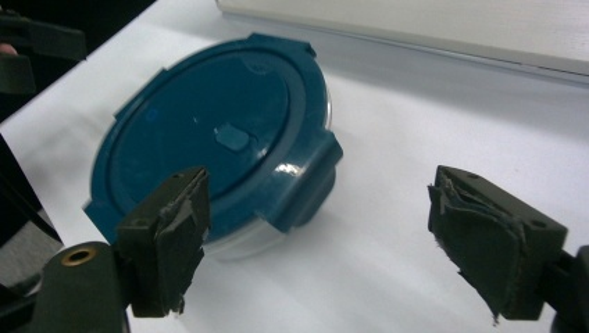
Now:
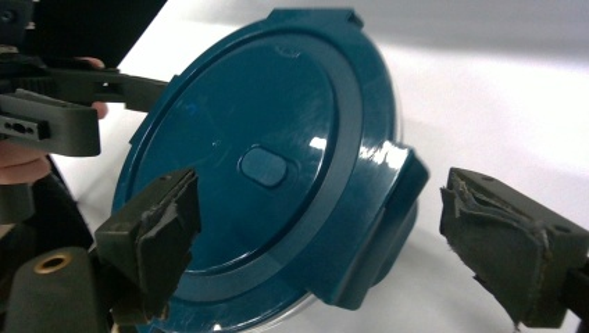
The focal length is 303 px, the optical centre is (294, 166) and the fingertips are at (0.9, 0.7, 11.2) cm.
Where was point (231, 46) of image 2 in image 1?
[214, 54]
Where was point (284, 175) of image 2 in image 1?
[246, 145]
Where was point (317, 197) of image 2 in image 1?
[268, 160]
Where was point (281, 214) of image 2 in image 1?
[241, 169]
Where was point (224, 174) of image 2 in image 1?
[201, 141]
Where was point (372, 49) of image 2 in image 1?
[319, 73]
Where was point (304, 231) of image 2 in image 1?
[256, 178]
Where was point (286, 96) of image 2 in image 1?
[253, 95]
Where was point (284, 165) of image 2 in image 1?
[247, 138]
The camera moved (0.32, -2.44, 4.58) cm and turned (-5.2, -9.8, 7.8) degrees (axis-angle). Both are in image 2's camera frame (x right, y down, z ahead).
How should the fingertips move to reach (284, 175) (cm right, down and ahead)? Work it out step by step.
Match in image 1: (246, 145)
Lens distortion: small
Corrected for the turn = (246, 145) rotated by (5.2, 9.8, -7.8) degrees = (294, 121)
Disparity in y = 121 - 175 = -54 px
Pixels from centre = 121 - 166 = -45 px
Depth = (focal length × move down - pixels from centre × move ahead) / disparity = (303 × (-2.44) - (-45) × 4.58) / (-54) = (-739.32 - (-206.1)) / (-54) = -533.22 / (-54) = 9.9 cm
Right of the camera = (x - centre x) × depth / focal length = (284 - 294) × 9.9 / 303 = -0.3 cm
Down from the camera = (y - centre y) × depth / focal length = (175 - 166) × 9.9 / 303 = 0.3 cm
Offset = (right, down, depth) - fingertips = (-0.3, 0.3, 9.9) - (0.9, 0.7, 11.2) = (-1.2, -0.4, -1.3) cm
Is that point where the fingertips would close? yes
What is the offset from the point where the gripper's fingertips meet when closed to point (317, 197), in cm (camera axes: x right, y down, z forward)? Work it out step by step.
Match in image 1: (268, 160)
Lens distortion: small
Corrected for the turn = (268, 160) rotated by (5.2, 9.8, -7.8) degrees = (317, 132)
Disparity in y = 132 - 197 = -65 px
Pixels from centre = 132 - 166 = -34 px
Depth = (focal length × move down - pixels from centre × move ahead) / disparity = (303 × (-2.44) - (-34) × 4.58) / (-65) = (-739.32 - (-155.72)) / (-65) = -583.6 / (-65) = 9.0 cm
Right of the camera = (x - centre x) × depth / focal length = (317 - 294) × 9.0 / 303 = 0.7 cm
Down from the camera = (y - centre y) × depth / focal length = (197 - 166) × 9.0 / 303 = 0.9 cm
Offset = (right, down, depth) - fingertips = (0.7, 0.9, 9.0) - (0.9, 0.7, 11.2) = (-0.2, 0.2, -2.2) cm
Is that point where the fingertips would close? yes
